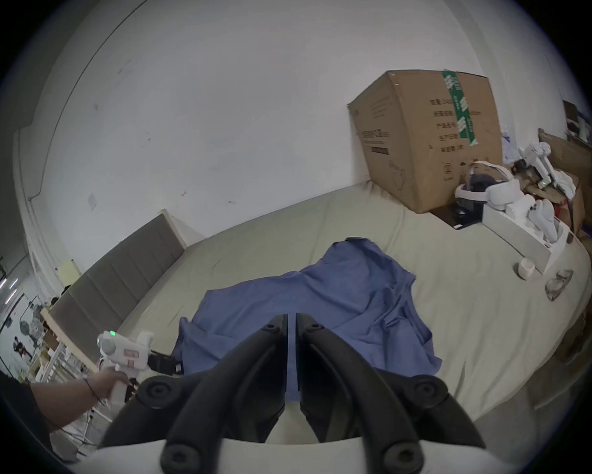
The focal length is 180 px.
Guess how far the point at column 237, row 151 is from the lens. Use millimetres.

About 1058 mm.

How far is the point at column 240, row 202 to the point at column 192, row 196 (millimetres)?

About 386 mm.

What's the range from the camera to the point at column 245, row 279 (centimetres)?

About 61 cm.

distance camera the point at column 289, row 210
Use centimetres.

About 109 cm.

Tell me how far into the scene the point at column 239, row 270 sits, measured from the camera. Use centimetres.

About 68 cm.

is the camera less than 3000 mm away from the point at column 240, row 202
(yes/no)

Yes.

